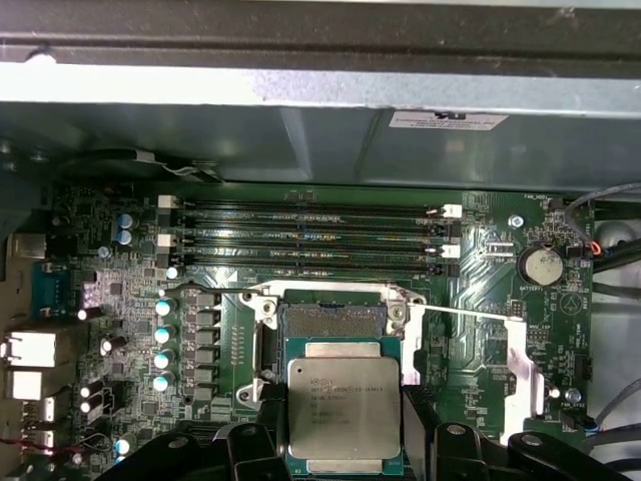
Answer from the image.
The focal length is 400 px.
The thin locking lever or the cpu cover, which one's closer?
Looking at the cpu cover and the thin locking lever, what sits nearer the lens is the cpu cover.

I need the width of the coin battery. Give it in inches.
In reality, the coin battery is 1 inch wide.

If you measured straight from the cpu cover seen at (x=523, y=366) to the thin locking lever seen at (x=471, y=314) with a ruler, what would you get (inches)?
The real-world distance between the cpu cover and the thin locking lever is approximately 2 inches.

What's the depth to the coin battery (inches)?
The estimated depth of the coin battery from the camera is 8 inches.

